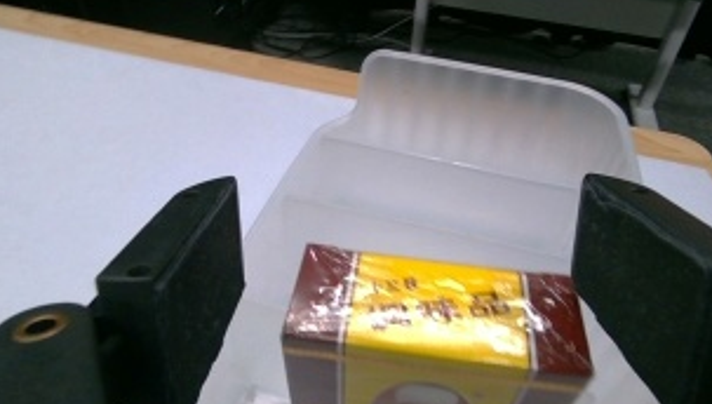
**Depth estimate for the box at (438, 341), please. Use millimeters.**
97

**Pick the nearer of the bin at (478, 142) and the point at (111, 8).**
bin at (478, 142)

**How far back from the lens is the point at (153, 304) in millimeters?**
65

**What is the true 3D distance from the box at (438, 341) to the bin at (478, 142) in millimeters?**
185

